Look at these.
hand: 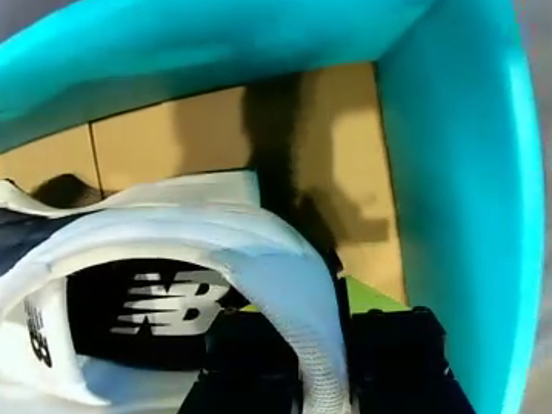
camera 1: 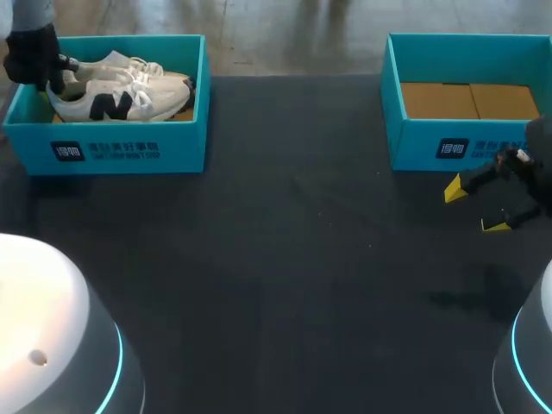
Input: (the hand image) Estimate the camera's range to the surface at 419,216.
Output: Approx. 16.8 cm.
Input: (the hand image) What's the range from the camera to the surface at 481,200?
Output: Approx. 9.8 cm.
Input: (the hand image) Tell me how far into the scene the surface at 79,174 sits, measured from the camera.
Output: Approx. 21.7 cm.
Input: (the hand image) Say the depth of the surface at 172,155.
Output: Approx. 21.1 cm.
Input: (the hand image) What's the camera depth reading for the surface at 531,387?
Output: Approx. 24.9 cm.
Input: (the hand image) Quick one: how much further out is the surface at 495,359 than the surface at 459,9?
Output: Approx. 2.2 cm.
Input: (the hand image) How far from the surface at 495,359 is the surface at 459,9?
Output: Approx. 13.4 cm.
